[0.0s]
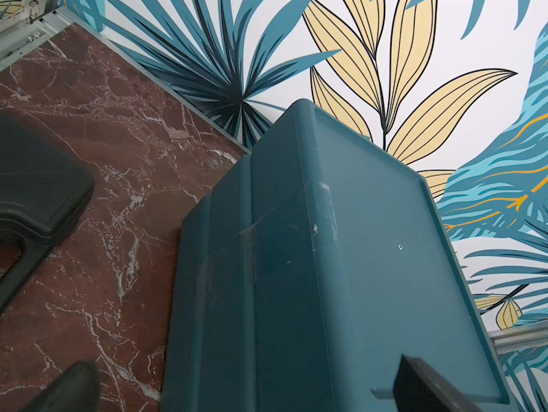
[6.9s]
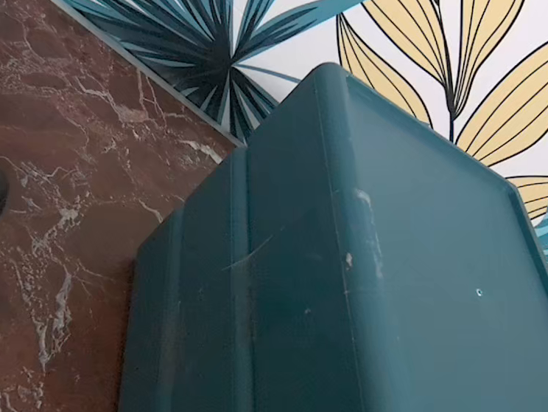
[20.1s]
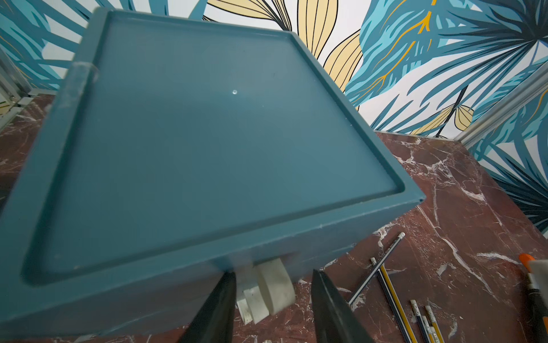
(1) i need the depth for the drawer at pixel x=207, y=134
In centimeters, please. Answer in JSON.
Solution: {"answer_cm": 11.0}
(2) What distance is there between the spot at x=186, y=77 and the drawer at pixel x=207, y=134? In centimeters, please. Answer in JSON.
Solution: {"answer_cm": 5.2}
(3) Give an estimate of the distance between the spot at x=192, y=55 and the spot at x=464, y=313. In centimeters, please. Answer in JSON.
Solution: {"answer_cm": 50.6}
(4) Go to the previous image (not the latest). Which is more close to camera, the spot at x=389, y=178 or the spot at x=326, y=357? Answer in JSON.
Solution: {"answer": "spot at x=326, y=357"}
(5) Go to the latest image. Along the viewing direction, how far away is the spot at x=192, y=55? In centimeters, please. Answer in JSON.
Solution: {"answer_cm": 14.9}
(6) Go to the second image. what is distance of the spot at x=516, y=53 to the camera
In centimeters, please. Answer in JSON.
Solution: {"answer_cm": 49.9}
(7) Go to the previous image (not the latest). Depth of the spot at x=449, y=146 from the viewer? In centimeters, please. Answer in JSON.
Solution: {"answer_cm": 31.8}
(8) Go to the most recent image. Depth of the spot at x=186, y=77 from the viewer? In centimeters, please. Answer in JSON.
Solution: {"answer_cm": 13.3}
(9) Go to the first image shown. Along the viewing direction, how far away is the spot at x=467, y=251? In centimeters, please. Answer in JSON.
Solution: {"answer_cm": 70.7}
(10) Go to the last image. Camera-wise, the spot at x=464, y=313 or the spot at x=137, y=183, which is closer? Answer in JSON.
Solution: {"answer": "spot at x=137, y=183"}
